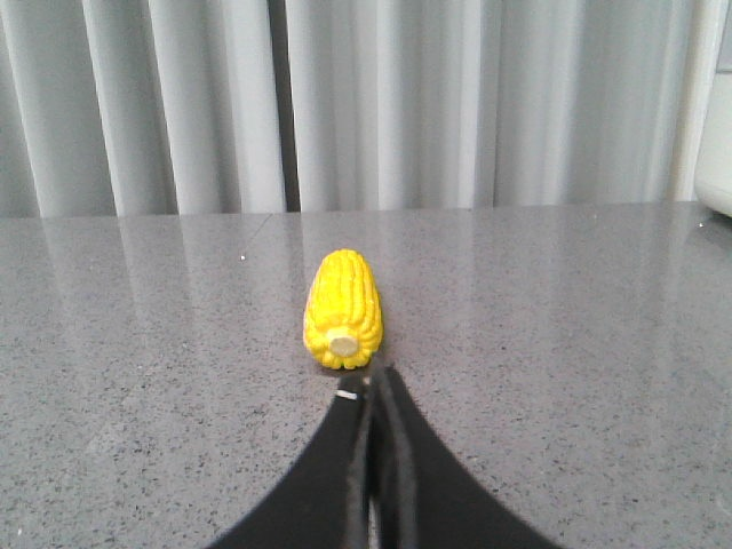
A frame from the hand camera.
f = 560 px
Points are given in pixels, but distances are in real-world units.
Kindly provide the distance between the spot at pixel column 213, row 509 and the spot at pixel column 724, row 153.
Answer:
The straight-line distance between the spot at pixel column 213, row 509 and the spot at pixel column 724, row 153 is 61.7 cm.
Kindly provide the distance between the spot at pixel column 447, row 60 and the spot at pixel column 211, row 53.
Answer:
The straight-line distance between the spot at pixel column 447, row 60 and the spot at pixel column 211, row 53 is 31.1 cm.
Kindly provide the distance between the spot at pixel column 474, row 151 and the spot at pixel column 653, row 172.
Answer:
The straight-line distance between the spot at pixel column 474, row 151 and the spot at pixel column 653, row 172 is 24.1 cm.
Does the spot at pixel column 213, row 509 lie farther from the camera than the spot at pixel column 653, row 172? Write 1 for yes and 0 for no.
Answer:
0
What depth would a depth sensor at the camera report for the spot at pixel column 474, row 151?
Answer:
The spot at pixel column 474, row 151 lies at roughly 73.0 cm from the camera.
